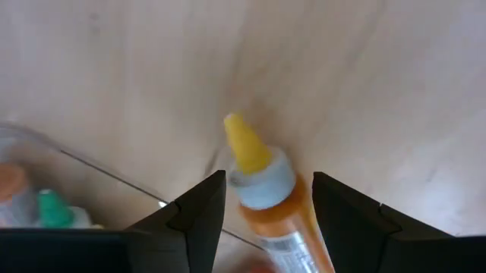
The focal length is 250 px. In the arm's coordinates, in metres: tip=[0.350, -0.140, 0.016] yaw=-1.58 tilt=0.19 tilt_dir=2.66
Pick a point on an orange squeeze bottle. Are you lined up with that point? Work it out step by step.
Orange squeeze bottle: pixel (281, 220)
Where the gripper would land: (268, 181)
Offset right in the image: about 0.007 m
Offset up in the image: about -0.017 m
Image right, in the arm's axes = (cos(yaw), sin(yaw)) = (cos(-1.58), sin(-1.58)) = (-0.009, -1.000)
Image up, in the arm's axes = (-sin(yaw), cos(yaw)) = (1.000, -0.009)
Move = offset right * image right + offset up * image up = 0.007 * (-0.009, -1.000) + (-0.017) * (1.000, -0.009) = (-0.017, -0.007) m
New position = tip + move = (0.350, -0.140) + (-0.017, -0.007) = (0.333, -0.147) m
Distance to move = sqrt((-0.017)^2 + (-0.007)^2) = 0.018 m
Lined up (within 0.02 m)? 0.018 < 0.02, so yes
